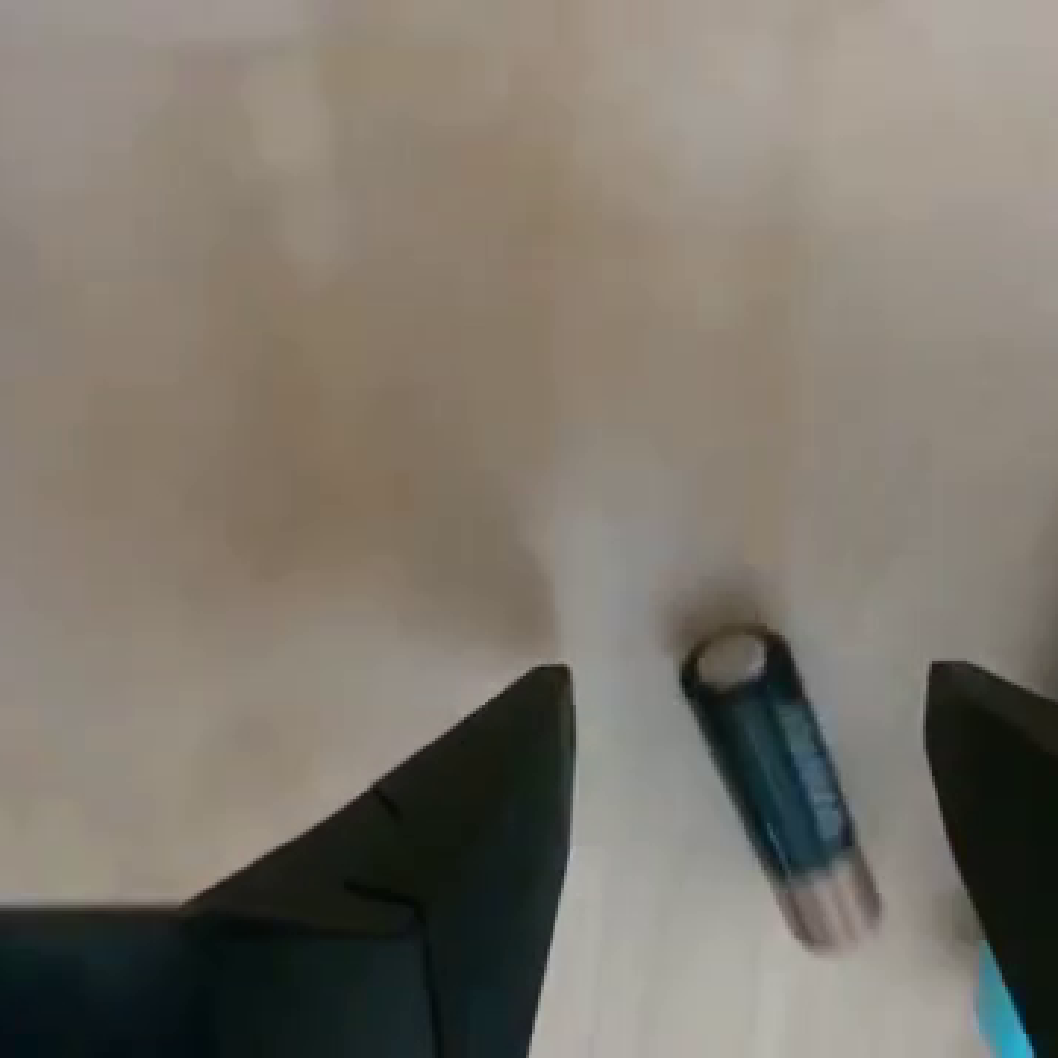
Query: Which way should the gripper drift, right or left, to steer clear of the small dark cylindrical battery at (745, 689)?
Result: left
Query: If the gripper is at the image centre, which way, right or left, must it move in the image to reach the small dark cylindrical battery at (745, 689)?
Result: right
